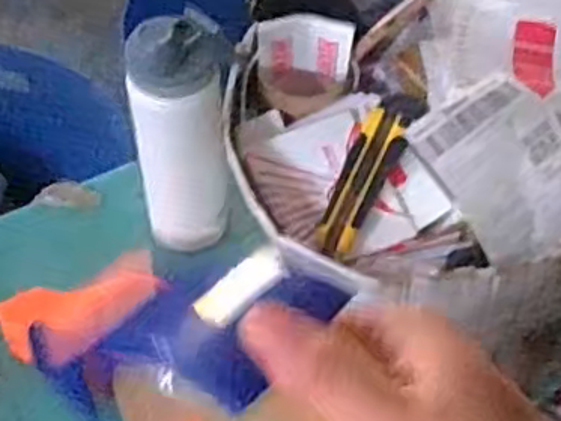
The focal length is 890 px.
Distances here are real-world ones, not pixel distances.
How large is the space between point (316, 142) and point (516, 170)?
17.7cm

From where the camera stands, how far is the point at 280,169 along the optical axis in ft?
2.490

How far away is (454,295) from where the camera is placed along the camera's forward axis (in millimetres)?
648

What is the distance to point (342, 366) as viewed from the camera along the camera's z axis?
262 millimetres

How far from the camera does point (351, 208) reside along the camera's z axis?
0.727m

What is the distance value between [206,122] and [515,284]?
0.269 meters

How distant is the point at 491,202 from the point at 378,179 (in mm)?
109

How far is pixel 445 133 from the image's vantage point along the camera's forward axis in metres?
0.659

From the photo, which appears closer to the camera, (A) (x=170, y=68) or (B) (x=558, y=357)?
(A) (x=170, y=68)

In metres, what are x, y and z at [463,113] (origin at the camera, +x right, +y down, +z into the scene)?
(0.132, -0.070, 0.663)

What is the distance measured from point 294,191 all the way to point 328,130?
0.216ft

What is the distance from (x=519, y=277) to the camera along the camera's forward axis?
65.8cm

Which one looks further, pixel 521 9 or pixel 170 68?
pixel 521 9

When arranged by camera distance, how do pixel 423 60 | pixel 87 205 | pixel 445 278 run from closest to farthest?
1. pixel 445 278
2. pixel 423 60
3. pixel 87 205

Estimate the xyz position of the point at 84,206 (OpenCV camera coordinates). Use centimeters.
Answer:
(-19.6, -0.4, 88.4)

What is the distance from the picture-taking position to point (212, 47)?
26.87 inches

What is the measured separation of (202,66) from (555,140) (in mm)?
267

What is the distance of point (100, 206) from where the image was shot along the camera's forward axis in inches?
35.06

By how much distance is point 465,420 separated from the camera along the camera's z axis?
26.5 cm

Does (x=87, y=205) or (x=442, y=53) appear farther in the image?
(x=87, y=205)

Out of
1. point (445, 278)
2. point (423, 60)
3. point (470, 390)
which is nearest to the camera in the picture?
point (470, 390)

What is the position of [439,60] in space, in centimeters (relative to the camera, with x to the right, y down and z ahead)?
(13.4, -12.6, 77.0)

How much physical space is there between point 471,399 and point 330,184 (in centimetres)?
49.3
